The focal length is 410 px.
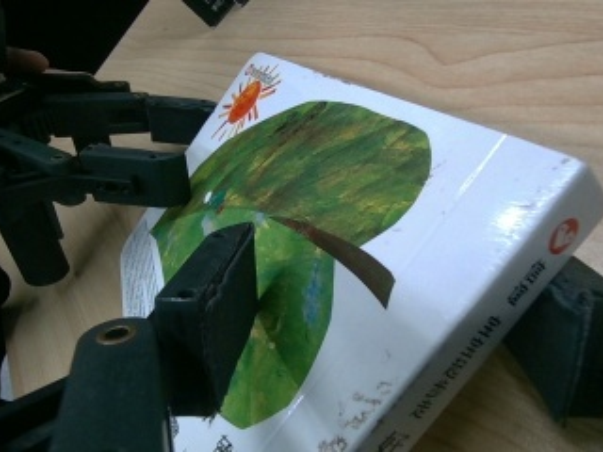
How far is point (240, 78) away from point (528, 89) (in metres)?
0.133

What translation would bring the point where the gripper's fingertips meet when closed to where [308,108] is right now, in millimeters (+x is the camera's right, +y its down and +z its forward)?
(-16, -48, 34)

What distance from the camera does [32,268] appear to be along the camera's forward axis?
9.53 inches

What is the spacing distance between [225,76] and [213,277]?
227mm

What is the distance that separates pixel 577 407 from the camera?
0.064m

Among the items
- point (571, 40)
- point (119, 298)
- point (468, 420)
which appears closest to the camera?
point (468, 420)

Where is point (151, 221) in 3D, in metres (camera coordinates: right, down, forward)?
(-0.070, -0.002, 0.200)

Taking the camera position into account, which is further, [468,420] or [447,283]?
[468,420]

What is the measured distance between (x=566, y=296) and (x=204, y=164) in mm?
154

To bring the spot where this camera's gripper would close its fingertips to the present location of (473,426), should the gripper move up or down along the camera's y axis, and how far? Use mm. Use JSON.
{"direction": "down", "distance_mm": 42}

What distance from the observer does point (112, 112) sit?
0.219 metres

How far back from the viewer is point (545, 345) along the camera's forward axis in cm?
6.9

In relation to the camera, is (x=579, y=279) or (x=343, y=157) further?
(x=343, y=157)

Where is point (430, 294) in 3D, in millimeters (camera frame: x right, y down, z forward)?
(23, 12, 71)

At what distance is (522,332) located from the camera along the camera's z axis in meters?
0.076

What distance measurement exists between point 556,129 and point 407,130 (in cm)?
5.3

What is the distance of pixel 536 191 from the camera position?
6.7 centimetres

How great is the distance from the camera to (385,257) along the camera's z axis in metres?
0.081

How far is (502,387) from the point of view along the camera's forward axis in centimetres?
9.4

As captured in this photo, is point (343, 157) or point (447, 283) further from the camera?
point (343, 157)

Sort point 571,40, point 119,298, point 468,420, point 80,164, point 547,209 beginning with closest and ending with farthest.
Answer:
point 547,209 → point 468,420 → point 571,40 → point 80,164 → point 119,298

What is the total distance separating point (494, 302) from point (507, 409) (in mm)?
42

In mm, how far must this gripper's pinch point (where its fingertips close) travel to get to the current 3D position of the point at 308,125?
50

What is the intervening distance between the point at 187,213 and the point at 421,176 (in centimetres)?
11.5

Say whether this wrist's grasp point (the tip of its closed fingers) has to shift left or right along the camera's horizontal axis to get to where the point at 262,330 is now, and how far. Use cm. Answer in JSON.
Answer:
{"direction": "left", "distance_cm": 2.8}

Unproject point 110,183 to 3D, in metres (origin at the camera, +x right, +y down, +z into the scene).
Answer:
(-0.076, -0.017, 0.172)

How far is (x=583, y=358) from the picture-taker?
0.061 meters
